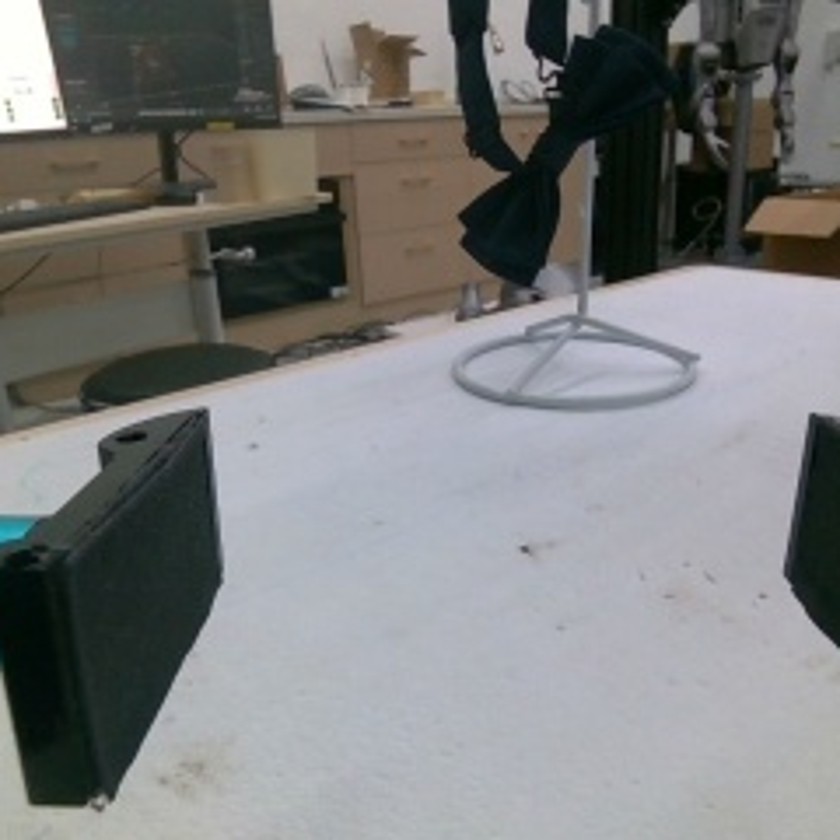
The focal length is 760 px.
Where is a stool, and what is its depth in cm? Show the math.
Position in the image: (159, 372)
Endpoints: (82, 390), (252, 349)
Size in pixels = sqrt((252 - 82)**2 + (390 - 349)**2) = 175 px
True size ~ 28.9 cm
Distance = focal length * true size / size in pixels = 760 * 28.9 / 175 = 125.5 cm
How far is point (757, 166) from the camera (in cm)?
365.1
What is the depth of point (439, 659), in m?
0.20
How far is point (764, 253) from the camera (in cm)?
225.9
